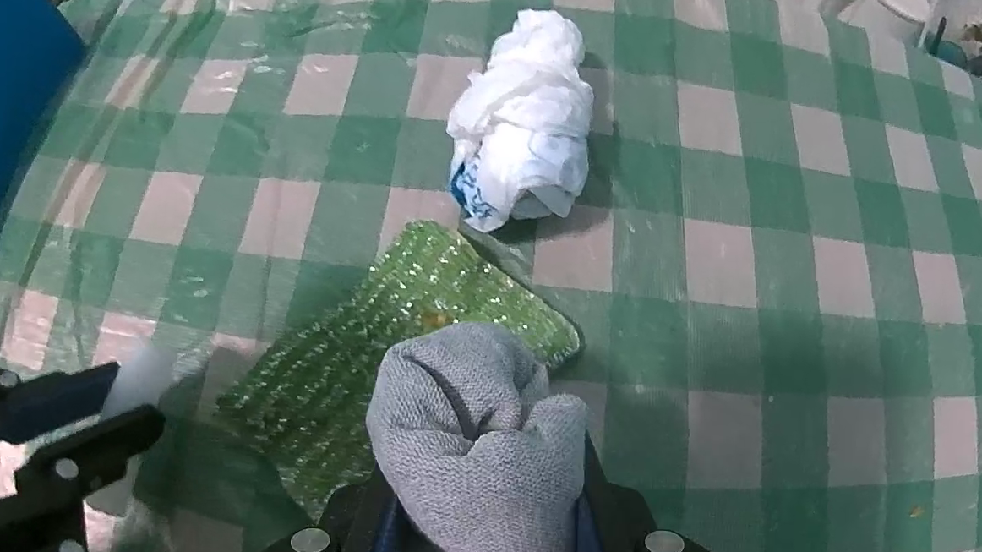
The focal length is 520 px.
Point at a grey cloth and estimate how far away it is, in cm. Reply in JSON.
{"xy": [477, 451], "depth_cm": 8.3}
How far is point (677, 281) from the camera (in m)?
0.19
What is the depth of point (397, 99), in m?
0.21
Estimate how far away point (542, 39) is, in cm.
17.5
